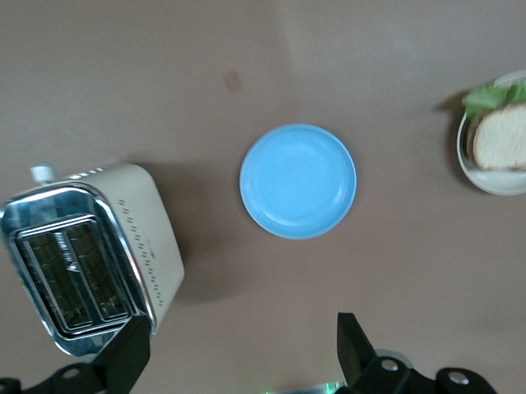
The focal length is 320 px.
Measured along the approach axis, the fingertips are short of the blue plate at pixel 298,171 by three hundred ninety-nine millimetres.
Laterally, the toaster at pixel 90,238 lies away from the gripper tips by two hundred twenty-four millimetres to the left.
Measured left/right from the fingertips, the blue plate at pixel 298,171 sits sixty-seven millimetres to the right.
The axial distance from the jaws to the toaster at pixel 90,238 is two hundred fifty-eight millimetres.
